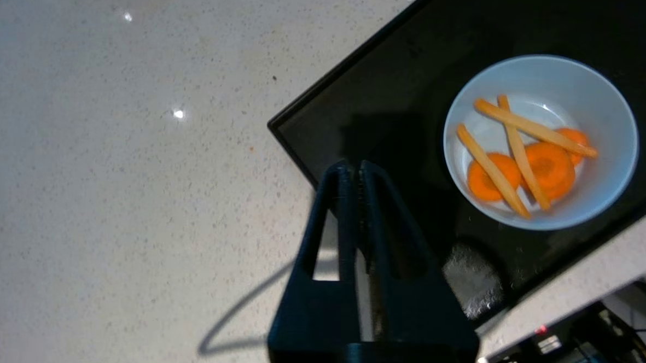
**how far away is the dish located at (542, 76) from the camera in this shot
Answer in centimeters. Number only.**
26.7

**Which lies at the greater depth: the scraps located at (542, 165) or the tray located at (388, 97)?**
tray

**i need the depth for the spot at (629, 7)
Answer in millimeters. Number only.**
301

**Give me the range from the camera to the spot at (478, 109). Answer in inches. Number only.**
11.4

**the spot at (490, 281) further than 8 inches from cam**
yes

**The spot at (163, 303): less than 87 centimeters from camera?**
yes

